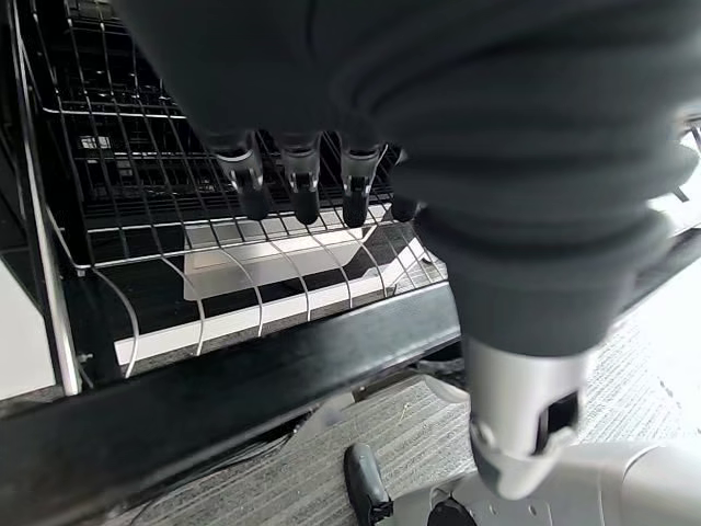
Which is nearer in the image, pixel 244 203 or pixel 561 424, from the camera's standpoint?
pixel 561 424

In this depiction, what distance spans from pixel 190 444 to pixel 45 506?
0.095 feet

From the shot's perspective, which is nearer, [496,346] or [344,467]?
[496,346]

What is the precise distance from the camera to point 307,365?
0.346 feet

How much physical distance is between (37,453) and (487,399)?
0.102 metres

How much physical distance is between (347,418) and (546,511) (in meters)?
0.513

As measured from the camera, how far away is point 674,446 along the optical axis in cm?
20.9

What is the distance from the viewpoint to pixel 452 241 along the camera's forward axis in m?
0.064

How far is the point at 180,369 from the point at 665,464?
0.878 feet

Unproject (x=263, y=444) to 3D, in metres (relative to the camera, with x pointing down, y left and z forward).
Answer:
(0.052, 0.030, 0.111)

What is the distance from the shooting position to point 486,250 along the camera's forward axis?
0.060m

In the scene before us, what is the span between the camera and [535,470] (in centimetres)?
9.7

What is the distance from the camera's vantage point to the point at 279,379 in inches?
3.95

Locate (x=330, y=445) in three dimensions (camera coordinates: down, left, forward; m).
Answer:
(0.326, 0.054, 0.692)

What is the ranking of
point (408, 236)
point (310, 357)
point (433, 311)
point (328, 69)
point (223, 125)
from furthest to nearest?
1. point (408, 236)
2. point (433, 311)
3. point (310, 357)
4. point (223, 125)
5. point (328, 69)

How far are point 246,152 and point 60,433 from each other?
10.1 cm

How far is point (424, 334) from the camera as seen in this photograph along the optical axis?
5.06 inches

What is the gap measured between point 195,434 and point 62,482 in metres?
0.027

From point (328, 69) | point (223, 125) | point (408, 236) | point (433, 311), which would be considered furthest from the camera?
point (408, 236)

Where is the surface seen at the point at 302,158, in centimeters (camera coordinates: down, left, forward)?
(-5.4, 2.3, 14.7)

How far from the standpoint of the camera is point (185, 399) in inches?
3.50

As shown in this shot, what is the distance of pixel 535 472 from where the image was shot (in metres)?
0.098
